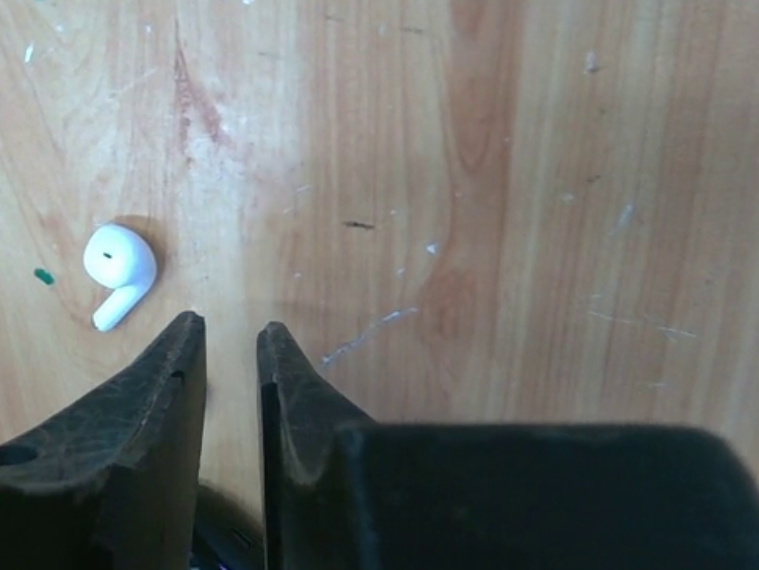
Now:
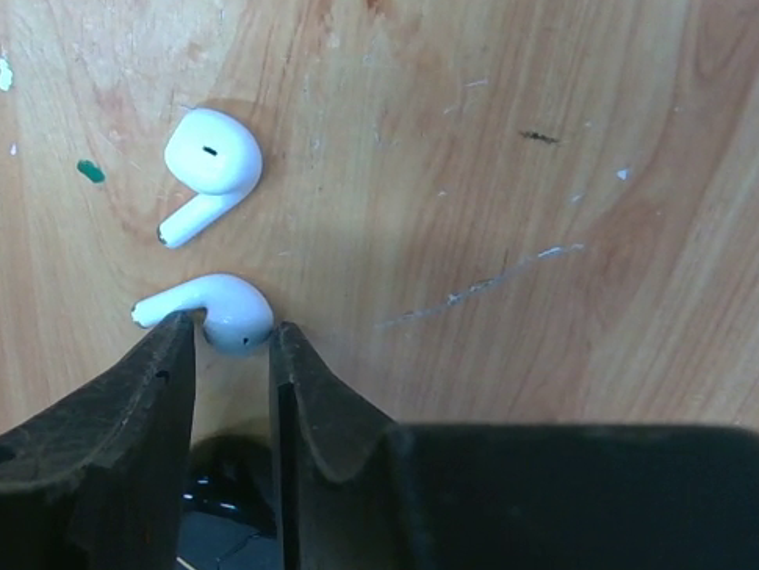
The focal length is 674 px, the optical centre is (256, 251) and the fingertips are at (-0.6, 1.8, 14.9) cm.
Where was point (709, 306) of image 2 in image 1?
[535, 354]
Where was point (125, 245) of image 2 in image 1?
[75, 331]
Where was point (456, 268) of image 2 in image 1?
[323, 334]
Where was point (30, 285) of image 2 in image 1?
[12, 367]
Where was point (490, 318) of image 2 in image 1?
[360, 375]
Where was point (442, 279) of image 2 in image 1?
[314, 344]
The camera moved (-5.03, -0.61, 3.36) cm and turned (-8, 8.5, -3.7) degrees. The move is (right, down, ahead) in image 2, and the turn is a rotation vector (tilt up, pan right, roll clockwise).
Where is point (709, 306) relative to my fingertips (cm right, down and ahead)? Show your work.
Same point in image 1: (535, 354)
Lens distortion: small
With the camera's turn undone = (535, 354) rotated by (8, -8.5, 3.7) degrees = (417, 270)
Disparity in x = 417 - 709 = -292 px
Pixels from centre = 417 - 256 = 161 px
Depth = (focal length × move right - pixels from centre × move ahead) / disparity = (674 × (-5.03) - 161 × 3.36) / (-292) = (-3390.22 - 540.96) / (-292) = -3931.18 / (-292) = 13.5 cm
Right of the camera = (x - centre x) × depth / focal length = (709 - 256) × 13.5 / 674 = 9.1 cm
Down from the camera = (y - centre y) × depth / focal length = (306 - 251) × 13.5 / 674 = 1.1 cm
Offset = (right, down, depth) - fingertips = (9.1, 1.1, 13.5) - (-0.6, 1.8, 14.9) = (9.7, -0.7, -1.4) cm
Between the fingers? no
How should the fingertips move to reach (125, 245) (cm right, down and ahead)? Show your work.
Same point in image 1: (75, 331)
Lens distortion: small
With the camera's turn undone = (75, 331) rotated by (8, -8.5, 3.7) degrees = (-38, 222)
Disparity in x = -38 - 125 = -163 px
Pixels from centre = -38 - 256 = -294 px
Depth = (focal length × move right - pixels from centre × move ahead) / disparity = (674 × (-5.03) - (-294) × 3.36) / (-163) = (-3390.22 - (-987.84)) / (-163) = -2402.38 / (-163) = 14.7 cm
Right of the camera = (x - centre x) × depth / focal length = (125 - 256) × 14.7 / 674 = -2.9 cm
Down from the camera = (y - centre y) × depth / focal length = (245 - 251) × 14.7 / 674 = -0.1 cm
Offset = (right, down, depth) - fingertips = (-2.9, -0.1, 14.7) - (-0.6, 1.8, 14.9) = (-2.3, -1.9, -0.2) cm
Between the fingers? maybe
